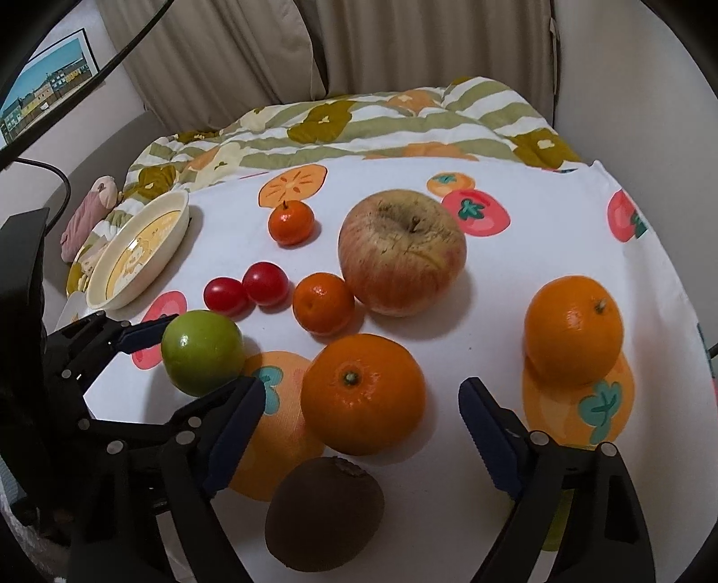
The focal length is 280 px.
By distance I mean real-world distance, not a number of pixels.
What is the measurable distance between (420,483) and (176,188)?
112.3cm

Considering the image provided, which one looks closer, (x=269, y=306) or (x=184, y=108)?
(x=269, y=306)

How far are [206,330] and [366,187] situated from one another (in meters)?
0.19

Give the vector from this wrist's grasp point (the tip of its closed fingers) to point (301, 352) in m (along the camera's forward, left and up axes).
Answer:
(0.038, 0.037, 0.008)

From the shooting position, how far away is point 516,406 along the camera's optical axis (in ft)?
0.41

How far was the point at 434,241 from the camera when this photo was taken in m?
0.12

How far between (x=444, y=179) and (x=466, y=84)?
862mm

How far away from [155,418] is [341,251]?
191 mm

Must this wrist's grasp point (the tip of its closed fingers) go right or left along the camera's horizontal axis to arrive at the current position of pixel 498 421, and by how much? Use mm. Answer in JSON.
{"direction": "right", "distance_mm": 44}

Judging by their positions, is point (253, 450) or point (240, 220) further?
point (240, 220)

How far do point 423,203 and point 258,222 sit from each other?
0.18 metres

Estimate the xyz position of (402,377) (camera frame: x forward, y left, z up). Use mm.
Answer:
(107, -17, -29)

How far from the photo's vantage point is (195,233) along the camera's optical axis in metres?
0.28

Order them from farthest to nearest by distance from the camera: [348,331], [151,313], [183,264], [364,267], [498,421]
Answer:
[183,264], [151,313], [348,331], [364,267], [498,421]

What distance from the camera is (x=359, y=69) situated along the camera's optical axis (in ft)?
2.86

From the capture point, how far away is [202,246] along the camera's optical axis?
0.26 m

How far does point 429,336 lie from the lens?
157 millimetres

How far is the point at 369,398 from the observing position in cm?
10.2

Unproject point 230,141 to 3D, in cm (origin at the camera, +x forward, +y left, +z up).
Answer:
(85.6, 50.9, 65.1)

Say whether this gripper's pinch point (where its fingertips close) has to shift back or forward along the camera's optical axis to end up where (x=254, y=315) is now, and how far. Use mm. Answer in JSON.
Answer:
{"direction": "forward", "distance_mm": 61}

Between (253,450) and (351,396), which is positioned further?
(253,450)

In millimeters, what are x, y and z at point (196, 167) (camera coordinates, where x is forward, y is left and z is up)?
(843, 643, 550)

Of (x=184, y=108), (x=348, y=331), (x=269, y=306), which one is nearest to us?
(x=348, y=331)

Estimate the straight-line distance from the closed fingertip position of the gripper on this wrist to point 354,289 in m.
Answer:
0.05

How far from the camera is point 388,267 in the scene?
4.74 inches

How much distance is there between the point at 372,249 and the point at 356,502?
0.356ft

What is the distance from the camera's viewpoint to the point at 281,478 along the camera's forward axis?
126 mm
